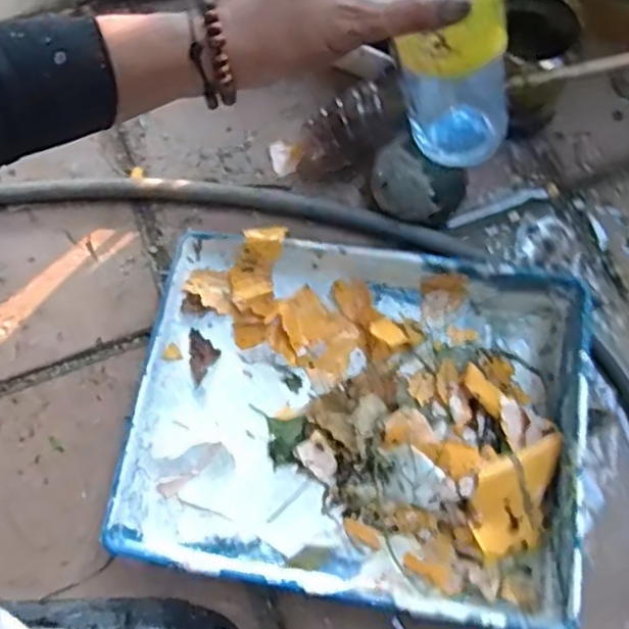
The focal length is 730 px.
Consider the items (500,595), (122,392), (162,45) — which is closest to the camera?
(162,45)

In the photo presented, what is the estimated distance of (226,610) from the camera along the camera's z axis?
615mm

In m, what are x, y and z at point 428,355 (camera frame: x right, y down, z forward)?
(0.098, 0.035, 0.627)

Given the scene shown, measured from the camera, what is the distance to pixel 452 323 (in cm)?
65.1

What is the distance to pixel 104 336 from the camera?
2.242 feet

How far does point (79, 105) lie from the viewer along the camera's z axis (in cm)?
37.4

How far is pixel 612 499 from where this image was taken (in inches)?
24.27

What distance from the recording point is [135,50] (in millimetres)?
363

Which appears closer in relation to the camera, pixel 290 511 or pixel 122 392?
pixel 290 511

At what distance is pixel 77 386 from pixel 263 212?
237 millimetres

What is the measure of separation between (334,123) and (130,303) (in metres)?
0.26

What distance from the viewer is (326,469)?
0.61 metres

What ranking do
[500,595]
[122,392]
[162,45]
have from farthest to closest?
[122,392] > [500,595] > [162,45]

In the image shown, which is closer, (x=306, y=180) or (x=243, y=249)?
(x=243, y=249)

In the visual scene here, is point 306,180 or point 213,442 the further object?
point 306,180

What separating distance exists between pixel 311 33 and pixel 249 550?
1.325 feet

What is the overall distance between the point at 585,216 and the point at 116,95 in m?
0.49

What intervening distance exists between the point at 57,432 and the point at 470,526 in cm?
36.4

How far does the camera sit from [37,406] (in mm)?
664

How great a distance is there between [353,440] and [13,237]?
1.280ft

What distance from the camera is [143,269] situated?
705 millimetres

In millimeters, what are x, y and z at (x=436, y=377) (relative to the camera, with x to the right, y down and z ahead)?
(104, 53, 621)

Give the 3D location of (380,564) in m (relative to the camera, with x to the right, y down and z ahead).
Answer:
(0.052, 0.196, 0.589)
